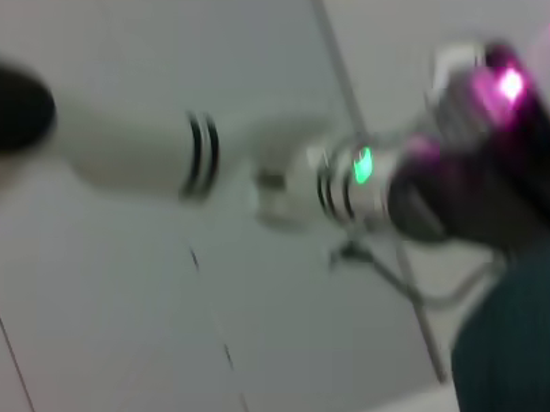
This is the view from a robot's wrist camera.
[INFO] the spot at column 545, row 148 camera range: 33 cm
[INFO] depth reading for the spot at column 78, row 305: 145 cm
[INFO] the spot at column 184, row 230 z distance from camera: 144 cm
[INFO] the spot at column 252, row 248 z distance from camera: 145 cm
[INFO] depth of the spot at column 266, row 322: 146 cm
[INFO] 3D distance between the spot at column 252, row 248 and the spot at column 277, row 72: 31 cm
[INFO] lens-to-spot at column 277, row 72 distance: 141 cm
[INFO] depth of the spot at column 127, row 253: 145 cm
